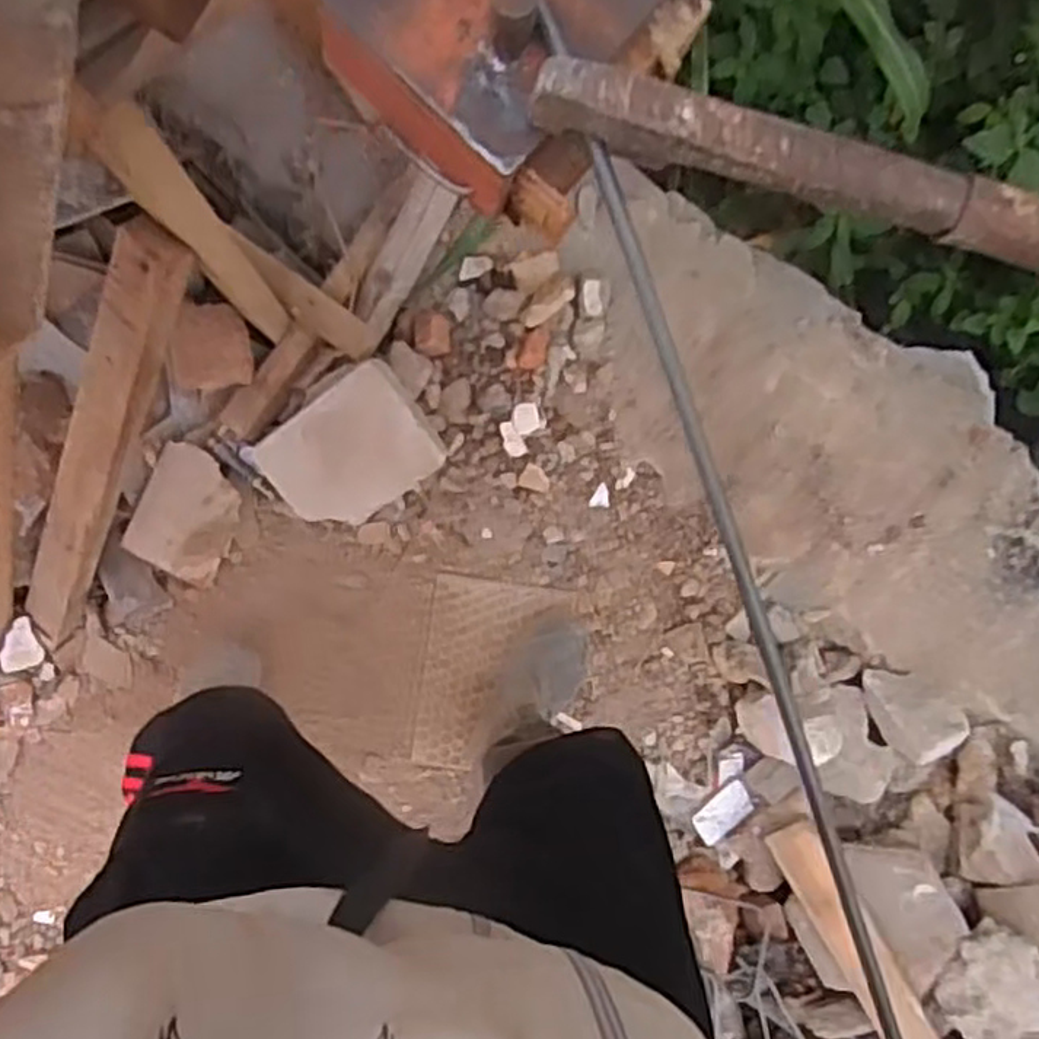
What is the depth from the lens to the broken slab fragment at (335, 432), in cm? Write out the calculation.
Opposite edges: (287, 508), (414, 401)
True span parallel to the image plane: about 21.2 cm
Span in the image = sqrt((414 - 287)^2 + (508 - 401)^2) = 166 px
Focal length: about 970 px
Distance from the camera = focal length * true span / span in the image = 970 * 21.2 / 166 = 123.9 cm
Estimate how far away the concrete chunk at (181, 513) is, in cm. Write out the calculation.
Opposite edges: (213, 456), (159, 573)
True span parallel to the image plane: about 17.0 cm
Span in the image = sqrt((213 - 159)^2 + (573 - 456)^2) = 129 px
Distance from the camera = focal length * true span / span in the image = 970 * 17.0 / 129 = 127.8 cm
